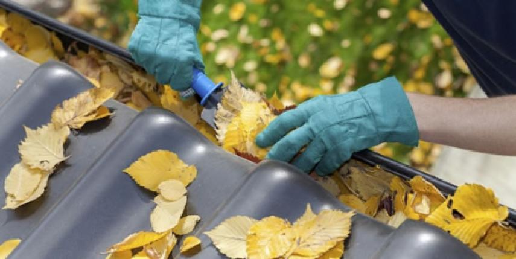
What length does the glove cuff at [391, 111] have in metres? Leave out the unit.

0.10

Looking at the yellow leaf with serrated edge at [468, 213], how wide is it in metres? Leave out the unit.

0.08

how wide would u say the blue plastic tool handle at [203, 85] is
(in metres) Leave out the unit.

0.04

The blue plastic tool handle at [203, 85] or the yellow leaf with serrated edge at [468, 213], farther from camera?

blue plastic tool handle

Not the pixel distance, the real one: how far is the blue plastic tool handle at [203, 85] from the yellow leaf with serrated edge at [468, 213] in metres? Leave out the unit.

0.44

